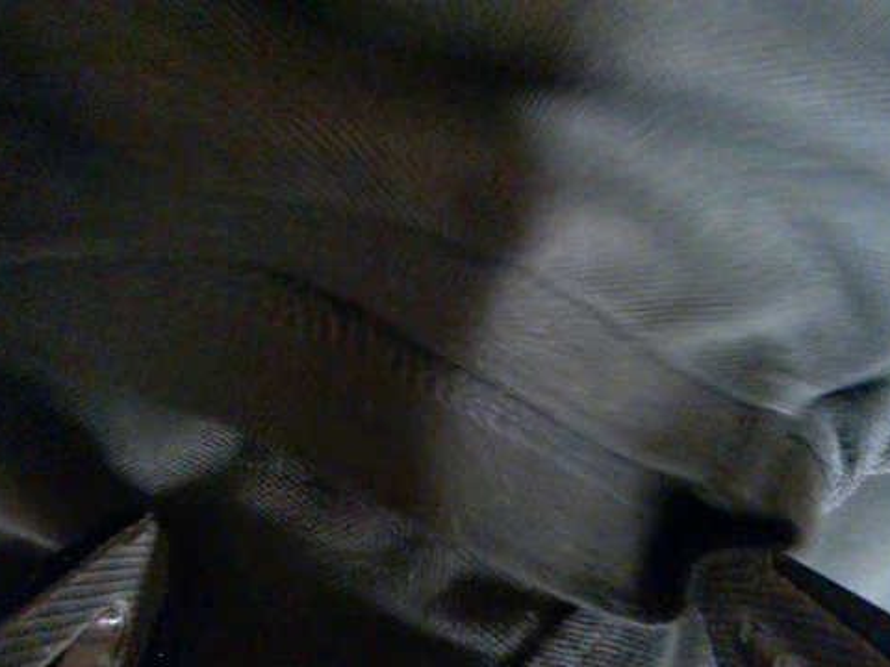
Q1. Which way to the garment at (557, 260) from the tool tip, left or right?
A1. Right

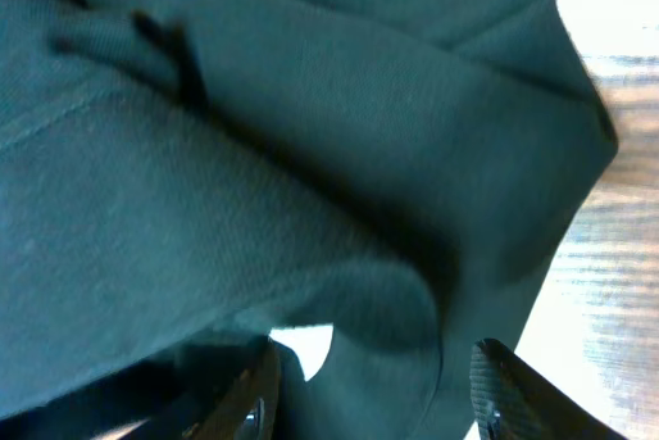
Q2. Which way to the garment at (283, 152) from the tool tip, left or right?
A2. Left

